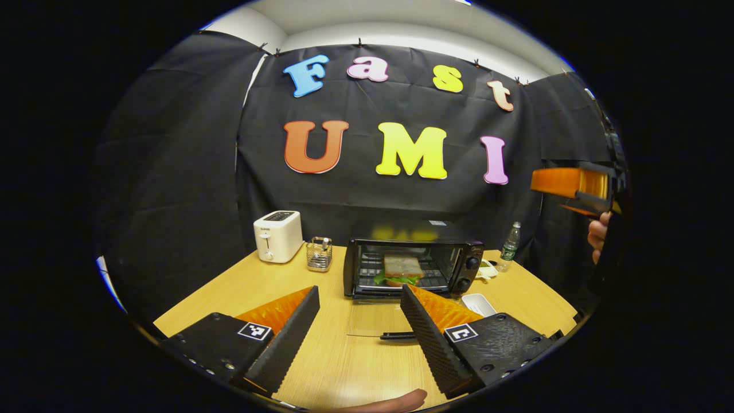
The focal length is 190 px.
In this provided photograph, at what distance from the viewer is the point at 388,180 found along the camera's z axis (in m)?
0.804

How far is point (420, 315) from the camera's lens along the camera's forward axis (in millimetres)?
95

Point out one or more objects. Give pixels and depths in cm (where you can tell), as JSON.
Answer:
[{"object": "wooden table", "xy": [339, 367]}, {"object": "water bottle", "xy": [509, 246]}, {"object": "sandwich", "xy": [402, 268], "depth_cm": 43.9}, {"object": "black electric oven", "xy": [469, 252], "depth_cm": 35.8}, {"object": "wire holder", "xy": [319, 253]}, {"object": "white dish", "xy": [479, 304], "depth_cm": 33.2}]

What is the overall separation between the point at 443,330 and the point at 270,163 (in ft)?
3.017

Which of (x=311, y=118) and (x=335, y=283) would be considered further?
(x=311, y=118)

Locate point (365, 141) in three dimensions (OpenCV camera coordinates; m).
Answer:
(0.006, -0.360, 0.785)

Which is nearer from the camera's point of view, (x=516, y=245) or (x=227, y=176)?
(x=516, y=245)

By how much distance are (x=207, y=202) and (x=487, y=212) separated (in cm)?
133.1

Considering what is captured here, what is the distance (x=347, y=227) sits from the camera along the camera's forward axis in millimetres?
827

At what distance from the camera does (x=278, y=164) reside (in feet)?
2.560

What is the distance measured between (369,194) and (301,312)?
28.81 inches

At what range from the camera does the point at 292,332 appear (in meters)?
0.076

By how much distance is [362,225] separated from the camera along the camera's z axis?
484 millimetres

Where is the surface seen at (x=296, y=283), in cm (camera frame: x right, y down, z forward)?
(-19.0, 23.3, 45.4)

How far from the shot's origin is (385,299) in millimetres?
416

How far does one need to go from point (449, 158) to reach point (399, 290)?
0.714 metres

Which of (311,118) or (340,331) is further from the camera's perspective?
(311,118)

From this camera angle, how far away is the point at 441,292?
1.296ft
